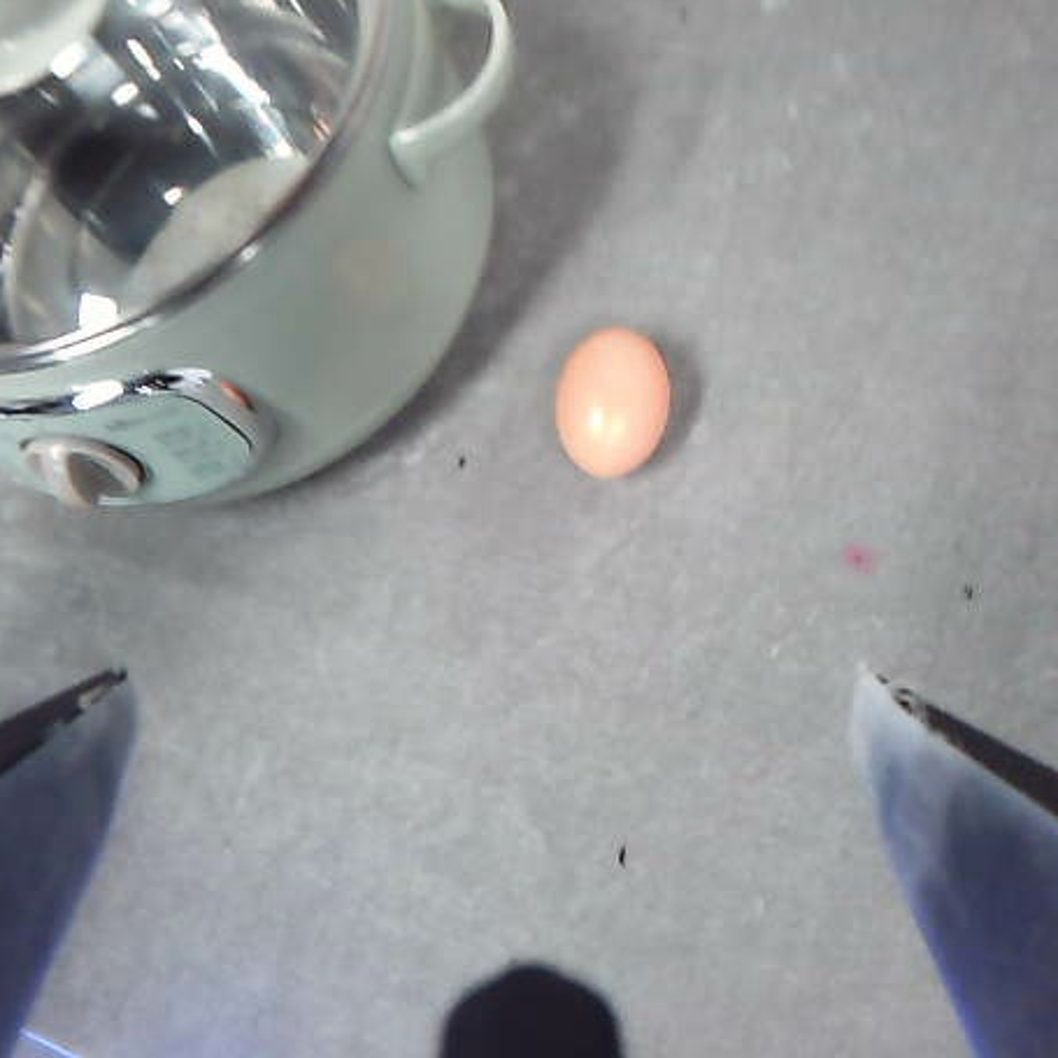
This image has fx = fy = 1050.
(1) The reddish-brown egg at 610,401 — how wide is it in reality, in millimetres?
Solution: Somewhere near 42 mm.
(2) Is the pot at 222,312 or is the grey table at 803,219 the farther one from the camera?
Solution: My answer is the grey table.
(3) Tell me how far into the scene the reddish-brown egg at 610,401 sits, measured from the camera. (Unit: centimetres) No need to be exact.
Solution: The camera is 38 cm from the reddish-brown egg at 610,401.
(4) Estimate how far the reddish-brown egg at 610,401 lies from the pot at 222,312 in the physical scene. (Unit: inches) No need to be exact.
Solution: Close to 5 in.
